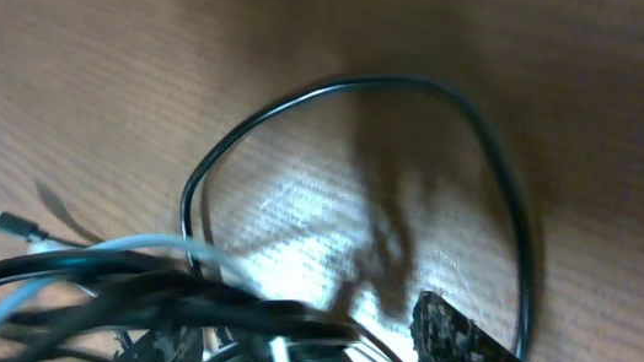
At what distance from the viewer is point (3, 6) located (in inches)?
7.89

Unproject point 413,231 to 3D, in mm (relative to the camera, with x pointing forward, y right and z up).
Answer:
(134, 30, -17)

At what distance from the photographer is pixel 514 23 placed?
0.117 meters

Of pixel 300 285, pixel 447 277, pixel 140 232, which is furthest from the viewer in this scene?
pixel 140 232

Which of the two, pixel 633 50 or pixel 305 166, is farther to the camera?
pixel 305 166

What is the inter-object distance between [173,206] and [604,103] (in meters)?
0.157

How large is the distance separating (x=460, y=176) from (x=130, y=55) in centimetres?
14.5

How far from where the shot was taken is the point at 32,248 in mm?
216

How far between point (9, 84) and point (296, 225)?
183mm

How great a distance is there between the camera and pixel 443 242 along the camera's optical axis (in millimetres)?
131

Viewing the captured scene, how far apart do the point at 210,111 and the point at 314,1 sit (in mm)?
57

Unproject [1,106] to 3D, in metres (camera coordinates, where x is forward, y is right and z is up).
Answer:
(0.211, -0.178, 0.042)

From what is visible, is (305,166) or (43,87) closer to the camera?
(305,166)

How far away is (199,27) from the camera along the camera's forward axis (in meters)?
0.156

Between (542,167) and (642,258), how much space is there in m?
0.035

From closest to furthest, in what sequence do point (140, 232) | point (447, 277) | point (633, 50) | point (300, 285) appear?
point (633, 50) < point (447, 277) < point (300, 285) < point (140, 232)

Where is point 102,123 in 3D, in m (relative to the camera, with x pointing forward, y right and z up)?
(0.183, -0.104, 0.027)

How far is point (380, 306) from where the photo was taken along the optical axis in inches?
5.58

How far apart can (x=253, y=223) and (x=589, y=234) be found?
11.1 centimetres

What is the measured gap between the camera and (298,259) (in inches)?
5.98

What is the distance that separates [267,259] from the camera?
6.20 inches

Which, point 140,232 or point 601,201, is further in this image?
point 140,232

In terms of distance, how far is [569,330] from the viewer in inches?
4.74
